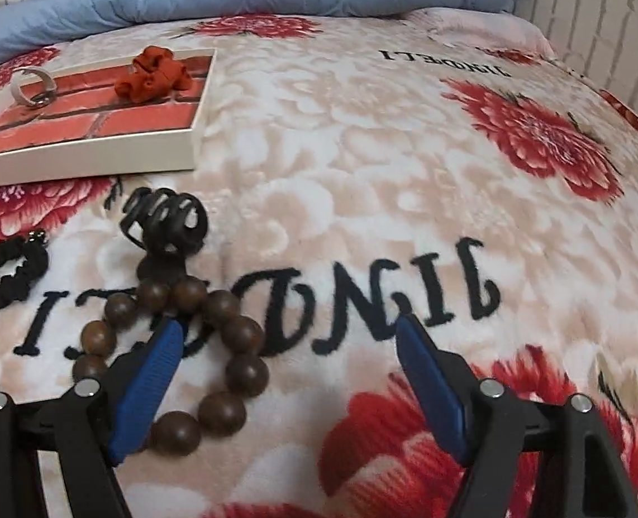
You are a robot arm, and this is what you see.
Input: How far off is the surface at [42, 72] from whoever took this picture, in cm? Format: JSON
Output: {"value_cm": 29}
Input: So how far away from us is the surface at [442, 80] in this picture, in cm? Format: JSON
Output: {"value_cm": 43}
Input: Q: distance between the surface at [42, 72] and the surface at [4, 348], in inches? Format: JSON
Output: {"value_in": 15}
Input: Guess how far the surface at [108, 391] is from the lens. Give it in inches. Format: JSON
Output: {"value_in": 3}
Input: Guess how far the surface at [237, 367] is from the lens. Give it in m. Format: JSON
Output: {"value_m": 0.13}
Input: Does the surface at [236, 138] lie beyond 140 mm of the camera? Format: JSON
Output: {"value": true}
